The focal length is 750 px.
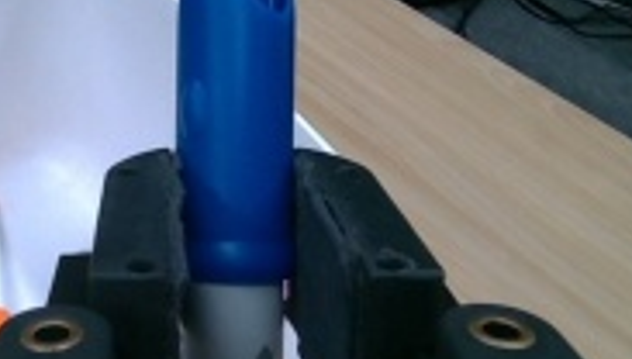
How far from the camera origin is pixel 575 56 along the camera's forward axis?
183.1 cm

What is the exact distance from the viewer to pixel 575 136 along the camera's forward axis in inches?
19.92

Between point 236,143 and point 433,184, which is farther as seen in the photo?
point 433,184

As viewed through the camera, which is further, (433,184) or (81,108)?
(433,184)

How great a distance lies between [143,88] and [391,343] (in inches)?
10.27

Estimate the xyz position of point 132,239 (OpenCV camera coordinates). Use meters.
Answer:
(-0.019, 0.006, 0.078)

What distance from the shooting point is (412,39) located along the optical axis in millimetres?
555

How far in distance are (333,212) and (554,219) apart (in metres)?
0.381

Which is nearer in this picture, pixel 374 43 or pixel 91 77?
pixel 91 77

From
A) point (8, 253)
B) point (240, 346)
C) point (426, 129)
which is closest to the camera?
point (240, 346)

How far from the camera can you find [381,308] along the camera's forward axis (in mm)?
76

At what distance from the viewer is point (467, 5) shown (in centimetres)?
191.3

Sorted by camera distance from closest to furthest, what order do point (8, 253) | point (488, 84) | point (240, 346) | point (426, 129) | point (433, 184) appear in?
point (240, 346)
point (8, 253)
point (433, 184)
point (426, 129)
point (488, 84)

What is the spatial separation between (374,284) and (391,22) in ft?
1.667

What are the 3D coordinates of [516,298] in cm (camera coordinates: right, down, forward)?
(9.7, 5.9, 40.0)

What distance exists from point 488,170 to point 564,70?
1408 millimetres

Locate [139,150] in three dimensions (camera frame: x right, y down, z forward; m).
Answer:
(-0.083, -0.014, 0.345)

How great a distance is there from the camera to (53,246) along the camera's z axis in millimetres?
355

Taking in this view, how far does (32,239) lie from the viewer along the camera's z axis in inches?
14.01

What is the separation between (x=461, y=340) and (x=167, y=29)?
233 mm

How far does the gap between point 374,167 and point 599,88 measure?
1434 millimetres

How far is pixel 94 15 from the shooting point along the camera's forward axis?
324 mm

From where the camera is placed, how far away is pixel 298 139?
0.236 metres
